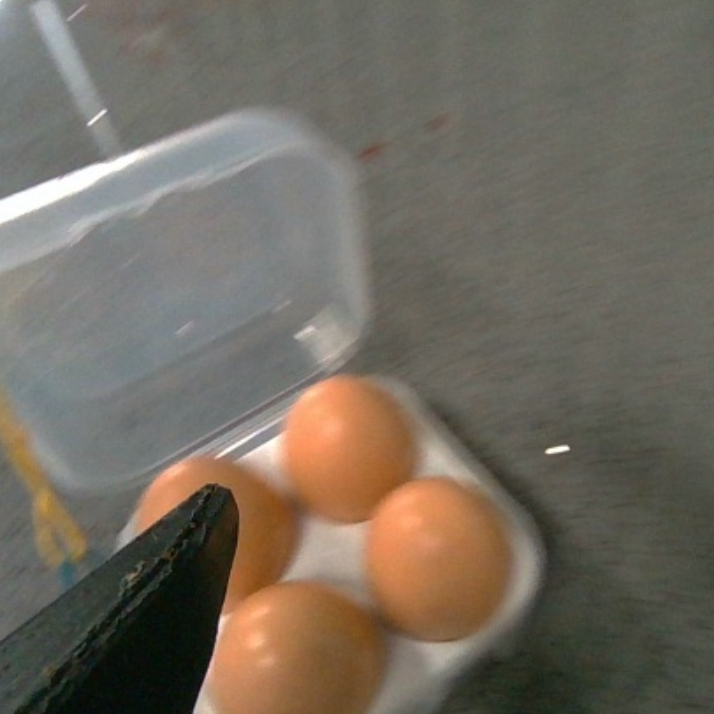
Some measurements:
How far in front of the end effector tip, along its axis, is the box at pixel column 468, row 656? 0.043 m
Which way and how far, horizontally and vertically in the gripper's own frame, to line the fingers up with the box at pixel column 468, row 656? left: 0.003 m and down: 0.093 m
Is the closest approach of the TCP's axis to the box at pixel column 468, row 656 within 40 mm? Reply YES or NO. NO
